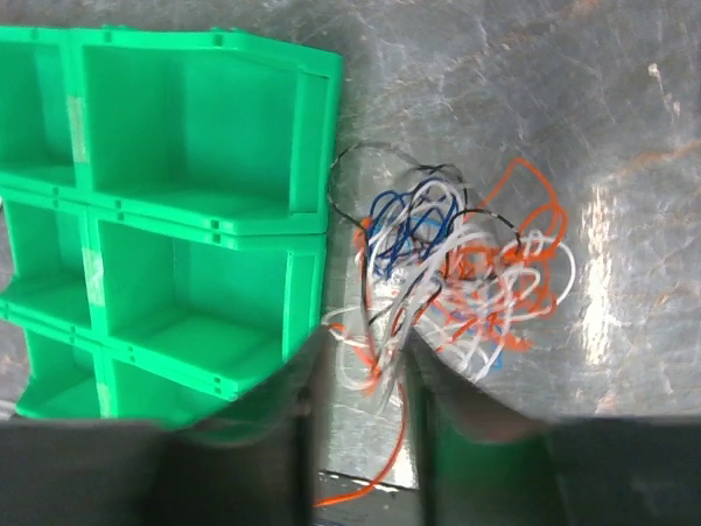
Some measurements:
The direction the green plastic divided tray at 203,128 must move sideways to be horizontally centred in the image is right.
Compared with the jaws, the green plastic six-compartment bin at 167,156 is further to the left in the image.
